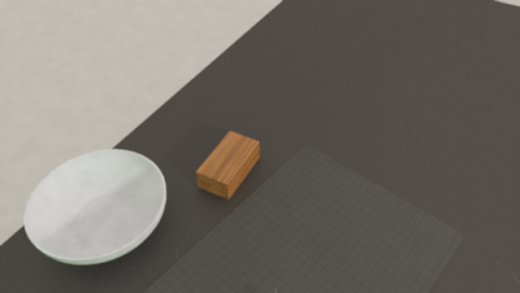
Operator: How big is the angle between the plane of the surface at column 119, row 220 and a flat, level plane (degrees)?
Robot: 0°
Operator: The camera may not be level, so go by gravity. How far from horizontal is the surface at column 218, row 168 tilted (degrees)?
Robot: 0°
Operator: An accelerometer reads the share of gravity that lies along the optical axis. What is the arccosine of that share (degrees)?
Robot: 44°
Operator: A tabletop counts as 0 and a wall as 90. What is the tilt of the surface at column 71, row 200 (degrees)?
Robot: 35°
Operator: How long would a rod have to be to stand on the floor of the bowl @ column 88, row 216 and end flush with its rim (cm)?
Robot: 4.0 centimeters
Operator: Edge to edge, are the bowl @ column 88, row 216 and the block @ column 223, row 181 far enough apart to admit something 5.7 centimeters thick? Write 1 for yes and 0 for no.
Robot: 0
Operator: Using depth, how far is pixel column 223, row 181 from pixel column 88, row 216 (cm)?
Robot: 16.0 centimeters
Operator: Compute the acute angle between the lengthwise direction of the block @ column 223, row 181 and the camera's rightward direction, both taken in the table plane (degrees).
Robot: 62°
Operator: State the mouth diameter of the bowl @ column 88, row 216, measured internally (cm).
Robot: 14.4 centimeters
